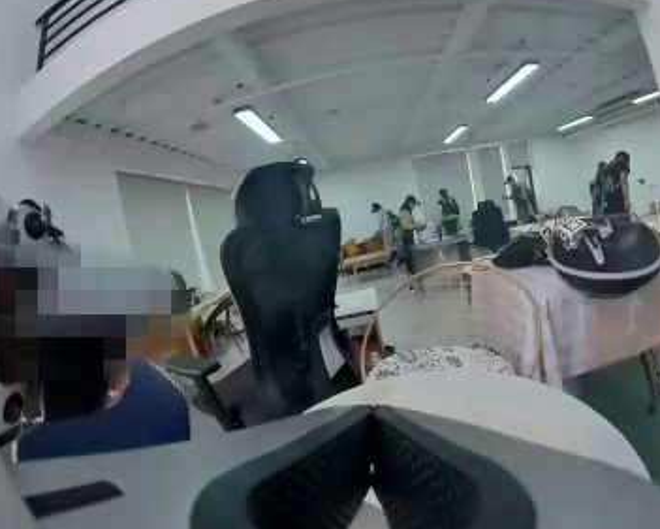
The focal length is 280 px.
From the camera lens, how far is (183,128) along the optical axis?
337.5 cm

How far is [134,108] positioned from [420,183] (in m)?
4.331

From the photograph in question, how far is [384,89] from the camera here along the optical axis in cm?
327.0

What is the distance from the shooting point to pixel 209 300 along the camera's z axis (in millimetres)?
3415

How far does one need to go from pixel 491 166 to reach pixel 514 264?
456.6 centimetres

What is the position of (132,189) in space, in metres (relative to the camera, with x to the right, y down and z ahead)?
(-2.526, -0.941, 3.292)

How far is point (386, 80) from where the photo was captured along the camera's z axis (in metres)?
3.017

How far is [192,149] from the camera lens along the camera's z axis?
416.7cm

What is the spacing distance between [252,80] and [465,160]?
12.600 feet

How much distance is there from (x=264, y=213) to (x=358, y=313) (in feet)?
3.237

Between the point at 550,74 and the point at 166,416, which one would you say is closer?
the point at 166,416

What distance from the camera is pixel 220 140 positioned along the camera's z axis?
4.072m

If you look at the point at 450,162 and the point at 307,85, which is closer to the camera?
the point at 307,85

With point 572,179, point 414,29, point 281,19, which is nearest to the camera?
point 281,19

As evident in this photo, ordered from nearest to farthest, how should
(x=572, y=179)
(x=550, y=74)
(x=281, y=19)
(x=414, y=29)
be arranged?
(x=281, y=19) < (x=414, y=29) < (x=550, y=74) < (x=572, y=179)

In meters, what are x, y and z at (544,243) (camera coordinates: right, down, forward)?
(0.825, -0.085, 0.908)

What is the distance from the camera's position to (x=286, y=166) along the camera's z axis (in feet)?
2.548

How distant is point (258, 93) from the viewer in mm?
2662

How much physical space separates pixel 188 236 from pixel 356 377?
433.0 cm

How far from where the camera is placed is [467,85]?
3.243 meters

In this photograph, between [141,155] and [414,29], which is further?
[141,155]

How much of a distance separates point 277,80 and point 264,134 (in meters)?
0.762

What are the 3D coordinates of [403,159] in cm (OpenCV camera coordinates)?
(130.1, -194.3, 489.1)
